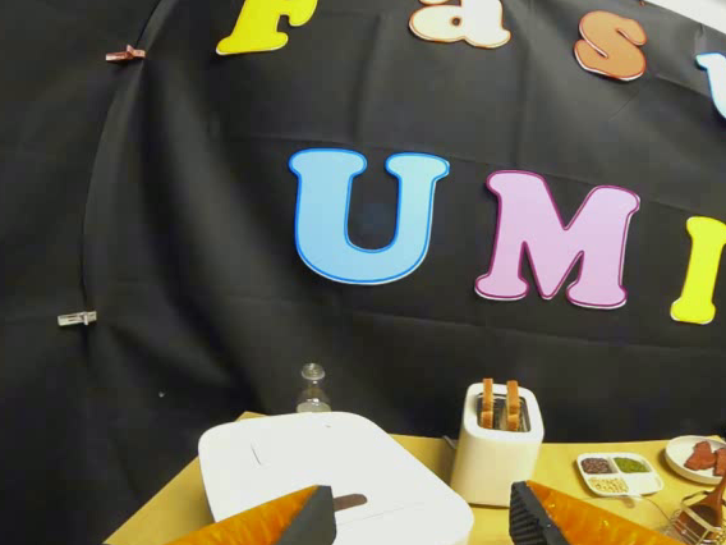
| the small plate located at <698, 457> distance from lens (mm) | 531 |
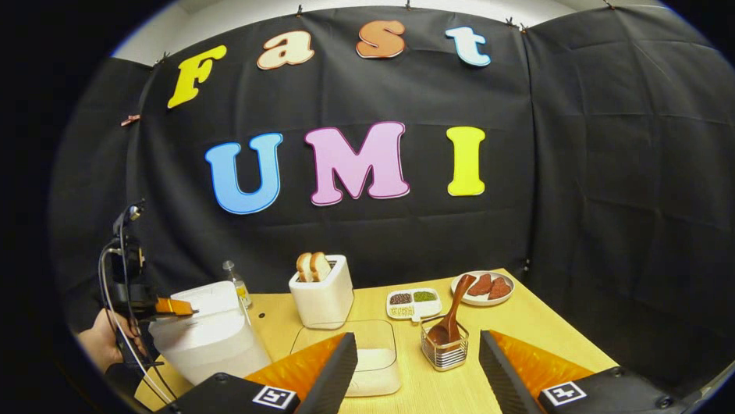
| the wooden spoon located at <454, 308> distance from lens (mm) | 444 |
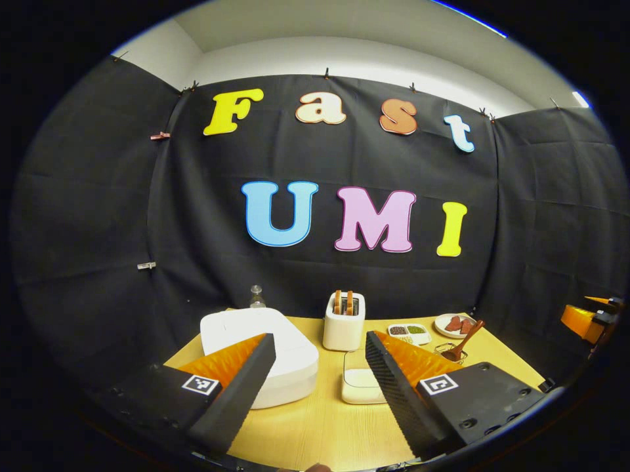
| the rice cooker located at <288, 356> distance from lens (mm) | 336 |
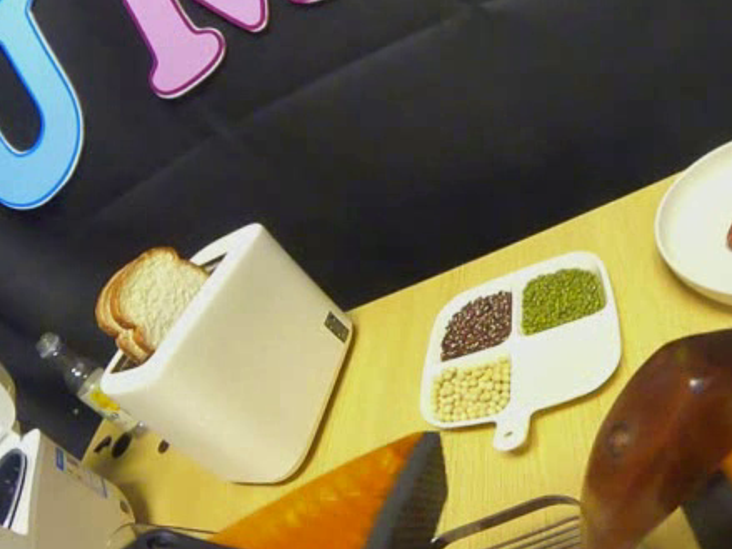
| point <155, 251> distance from lens (mm) | 436 |
